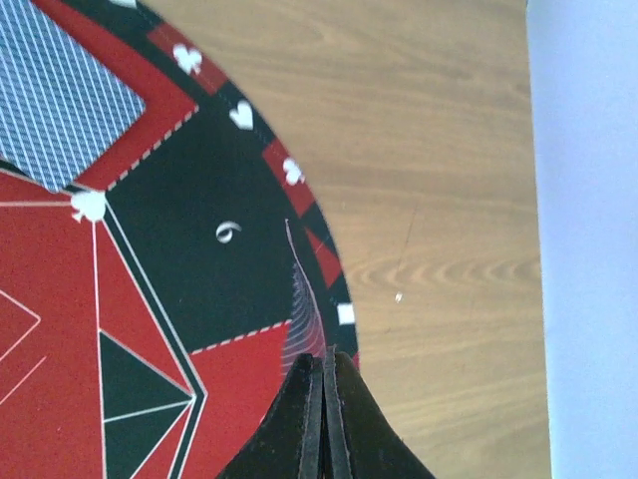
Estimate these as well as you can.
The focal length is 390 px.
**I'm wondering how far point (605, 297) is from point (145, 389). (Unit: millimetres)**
Approx. 368 millimetres

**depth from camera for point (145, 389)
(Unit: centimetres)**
Approx. 19.2 centimetres

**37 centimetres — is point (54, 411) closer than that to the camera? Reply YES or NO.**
YES

